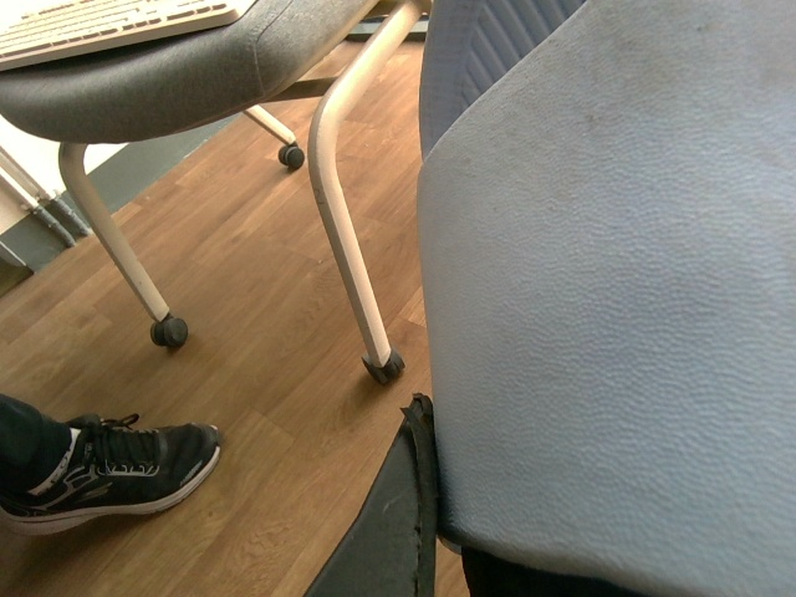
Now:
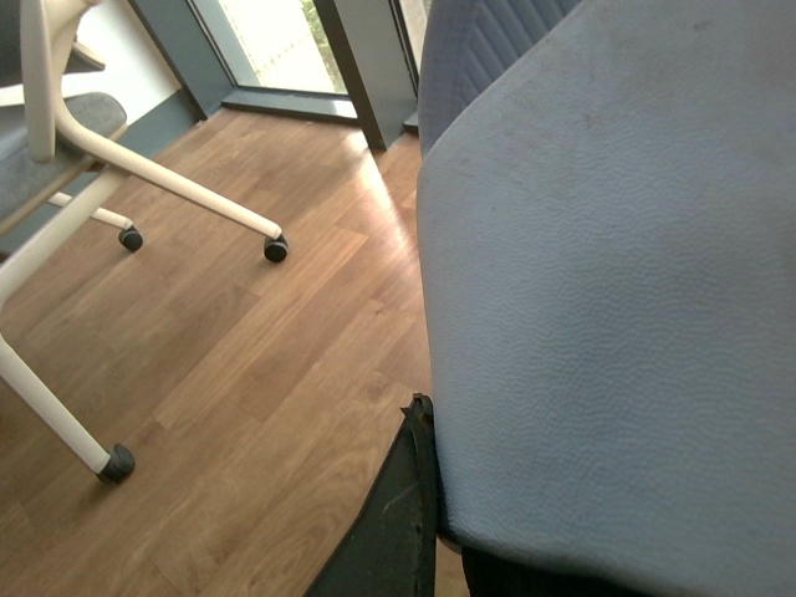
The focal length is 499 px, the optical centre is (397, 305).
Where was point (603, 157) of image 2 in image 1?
on the gripper
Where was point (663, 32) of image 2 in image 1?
moved
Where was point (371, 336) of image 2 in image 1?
hidden
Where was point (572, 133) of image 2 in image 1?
on the gripper
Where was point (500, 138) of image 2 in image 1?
on the gripper
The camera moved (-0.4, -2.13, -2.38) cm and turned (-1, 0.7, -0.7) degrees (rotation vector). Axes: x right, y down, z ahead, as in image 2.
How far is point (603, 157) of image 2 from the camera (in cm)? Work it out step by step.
In image 1: it moves with the camera, so can't triangulate
Depth by eye ≈ 6.8 cm
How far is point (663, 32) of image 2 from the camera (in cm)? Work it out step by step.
In image 1: it moved, so can't triangulate
Depth by eye ≈ 6.7 cm
